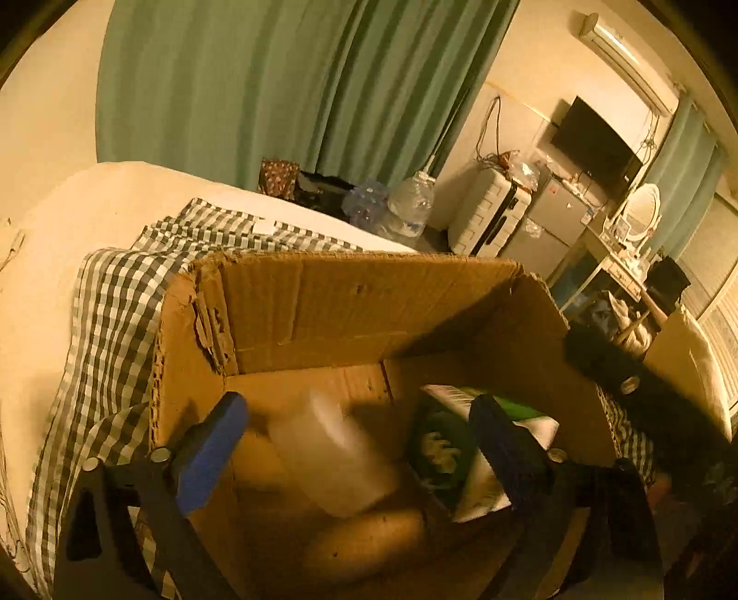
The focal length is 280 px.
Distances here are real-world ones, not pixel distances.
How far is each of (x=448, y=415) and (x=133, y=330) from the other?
256 mm

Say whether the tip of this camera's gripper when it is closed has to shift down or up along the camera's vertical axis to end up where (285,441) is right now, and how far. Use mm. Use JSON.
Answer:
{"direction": "down", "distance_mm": 71}

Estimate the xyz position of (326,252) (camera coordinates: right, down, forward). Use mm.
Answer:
(-18, -36, 157)

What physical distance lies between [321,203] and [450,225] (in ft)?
2.86

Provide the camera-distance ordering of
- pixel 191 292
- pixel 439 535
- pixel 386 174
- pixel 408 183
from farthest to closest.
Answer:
pixel 386 174, pixel 408 183, pixel 439 535, pixel 191 292

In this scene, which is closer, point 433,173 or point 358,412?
point 358,412

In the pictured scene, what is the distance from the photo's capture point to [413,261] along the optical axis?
17.7cm

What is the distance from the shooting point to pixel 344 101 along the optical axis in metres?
1.49

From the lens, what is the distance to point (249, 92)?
80.1cm

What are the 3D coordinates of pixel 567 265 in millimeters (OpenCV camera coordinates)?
(1536, -369, 1650)

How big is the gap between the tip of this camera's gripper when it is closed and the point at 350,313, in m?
0.08

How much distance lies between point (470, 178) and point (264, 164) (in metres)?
1.31

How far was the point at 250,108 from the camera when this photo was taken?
33.97 inches

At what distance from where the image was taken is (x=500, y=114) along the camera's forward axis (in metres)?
1.29

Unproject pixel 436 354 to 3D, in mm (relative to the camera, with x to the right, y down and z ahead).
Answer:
(87, 44, 308)

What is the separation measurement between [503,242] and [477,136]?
0.72 meters

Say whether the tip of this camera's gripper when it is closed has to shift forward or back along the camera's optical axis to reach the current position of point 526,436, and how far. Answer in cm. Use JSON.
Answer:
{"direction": "back", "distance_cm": 5.3}

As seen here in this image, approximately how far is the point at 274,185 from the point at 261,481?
153.1 centimetres

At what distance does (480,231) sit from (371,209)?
640 mm

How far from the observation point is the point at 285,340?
209 mm

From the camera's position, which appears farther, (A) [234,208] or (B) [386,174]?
(B) [386,174]

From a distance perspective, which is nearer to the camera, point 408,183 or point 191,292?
point 191,292

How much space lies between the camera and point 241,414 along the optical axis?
101mm

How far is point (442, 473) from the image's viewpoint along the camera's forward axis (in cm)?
17.6

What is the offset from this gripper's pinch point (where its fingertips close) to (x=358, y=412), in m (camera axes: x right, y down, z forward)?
(0.000, 0.055, 0.121)

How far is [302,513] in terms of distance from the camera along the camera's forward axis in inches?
7.25

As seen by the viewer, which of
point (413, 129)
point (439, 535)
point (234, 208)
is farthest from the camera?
point (413, 129)
